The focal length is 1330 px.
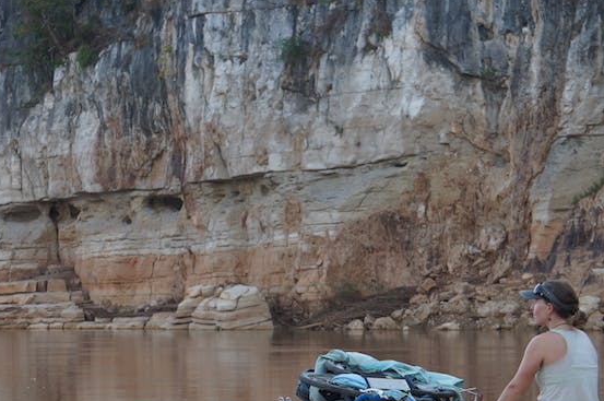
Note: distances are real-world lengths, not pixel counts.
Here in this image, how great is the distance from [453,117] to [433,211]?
2289 millimetres

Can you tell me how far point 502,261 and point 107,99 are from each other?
1296 cm

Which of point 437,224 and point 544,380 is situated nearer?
point 544,380

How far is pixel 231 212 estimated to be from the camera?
3538 cm

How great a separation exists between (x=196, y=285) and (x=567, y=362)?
89.3 ft

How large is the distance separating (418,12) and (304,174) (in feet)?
16.2

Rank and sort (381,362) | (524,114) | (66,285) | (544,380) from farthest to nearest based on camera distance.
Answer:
1. (66,285)
2. (524,114)
3. (381,362)
4. (544,380)

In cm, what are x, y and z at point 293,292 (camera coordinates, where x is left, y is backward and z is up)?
(22, -3323, -228)

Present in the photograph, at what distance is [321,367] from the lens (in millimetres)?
9724

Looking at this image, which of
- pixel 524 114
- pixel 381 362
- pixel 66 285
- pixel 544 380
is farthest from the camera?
pixel 66 285

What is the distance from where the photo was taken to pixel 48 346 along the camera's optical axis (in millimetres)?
25865

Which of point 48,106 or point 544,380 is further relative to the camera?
point 48,106

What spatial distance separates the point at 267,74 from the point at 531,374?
27.0 m

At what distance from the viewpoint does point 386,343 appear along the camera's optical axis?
2415 centimetres

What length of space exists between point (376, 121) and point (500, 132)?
9.86ft

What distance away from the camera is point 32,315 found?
37099mm

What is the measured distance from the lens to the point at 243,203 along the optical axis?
3528 centimetres

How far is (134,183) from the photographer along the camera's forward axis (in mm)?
37065

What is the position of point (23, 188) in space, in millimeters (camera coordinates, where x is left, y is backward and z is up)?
(8336, -39627, 369)

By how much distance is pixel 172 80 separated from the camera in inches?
1431

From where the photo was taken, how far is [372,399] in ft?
28.9

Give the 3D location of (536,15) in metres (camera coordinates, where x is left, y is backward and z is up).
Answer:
(-5.38, -31.29, 4.23)

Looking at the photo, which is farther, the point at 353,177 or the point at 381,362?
the point at 353,177
